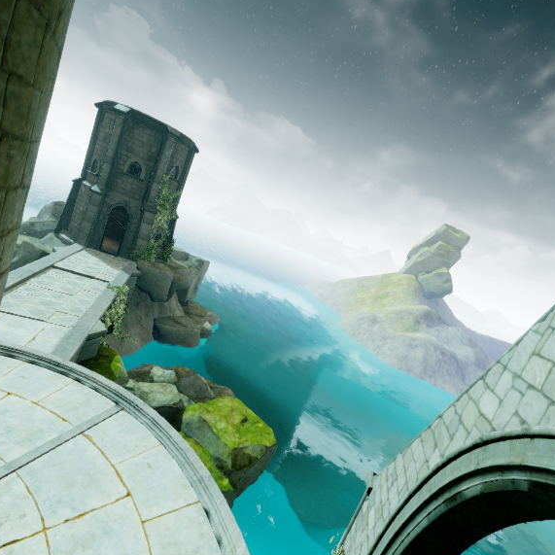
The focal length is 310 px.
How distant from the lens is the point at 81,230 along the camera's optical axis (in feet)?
69.5

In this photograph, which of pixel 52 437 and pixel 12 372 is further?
pixel 12 372

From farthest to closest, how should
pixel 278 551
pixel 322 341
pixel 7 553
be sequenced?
pixel 322 341, pixel 278 551, pixel 7 553

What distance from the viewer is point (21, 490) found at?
5.43 metres

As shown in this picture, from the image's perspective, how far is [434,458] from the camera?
431 cm

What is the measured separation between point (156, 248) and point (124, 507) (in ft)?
69.6

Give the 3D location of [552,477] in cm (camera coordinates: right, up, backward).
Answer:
(211, -154, -241)

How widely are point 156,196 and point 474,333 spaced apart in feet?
230

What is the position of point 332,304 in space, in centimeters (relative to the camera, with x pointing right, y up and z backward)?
(1180, -591, -6699)

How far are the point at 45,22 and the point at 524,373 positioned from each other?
4.99 m

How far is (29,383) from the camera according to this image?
25.8 ft

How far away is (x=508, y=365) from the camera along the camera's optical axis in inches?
140

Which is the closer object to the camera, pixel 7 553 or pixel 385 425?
pixel 7 553

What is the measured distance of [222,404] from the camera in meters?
13.8

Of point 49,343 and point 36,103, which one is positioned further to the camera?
point 49,343

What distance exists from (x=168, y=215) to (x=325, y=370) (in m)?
27.2

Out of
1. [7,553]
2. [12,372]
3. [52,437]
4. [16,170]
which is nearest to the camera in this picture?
[16,170]

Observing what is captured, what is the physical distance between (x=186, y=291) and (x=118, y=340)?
1022 centimetres

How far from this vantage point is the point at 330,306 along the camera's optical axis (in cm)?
6635

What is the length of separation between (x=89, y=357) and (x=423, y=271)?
69426 millimetres

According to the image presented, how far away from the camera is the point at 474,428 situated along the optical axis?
12.1ft

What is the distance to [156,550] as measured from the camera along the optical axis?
17.6ft

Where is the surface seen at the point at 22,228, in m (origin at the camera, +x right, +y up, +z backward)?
(-19.85, 3.76, -23.85)
